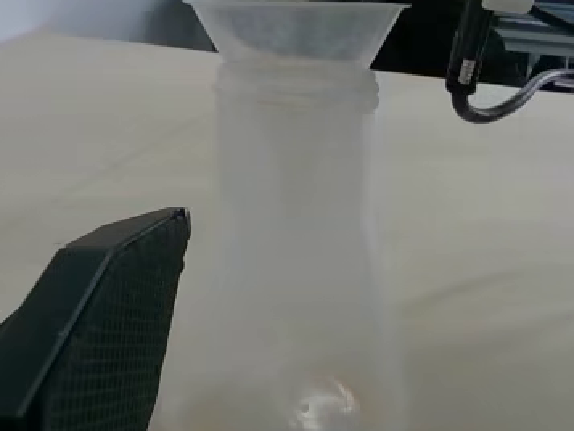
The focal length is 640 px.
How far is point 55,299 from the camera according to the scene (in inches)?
2.77

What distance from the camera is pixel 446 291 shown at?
30.9 centimetres

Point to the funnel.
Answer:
(293, 28)

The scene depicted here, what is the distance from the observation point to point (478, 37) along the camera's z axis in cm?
20.8

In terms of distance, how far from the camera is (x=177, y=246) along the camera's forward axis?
10.1cm

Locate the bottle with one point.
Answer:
[288, 290]
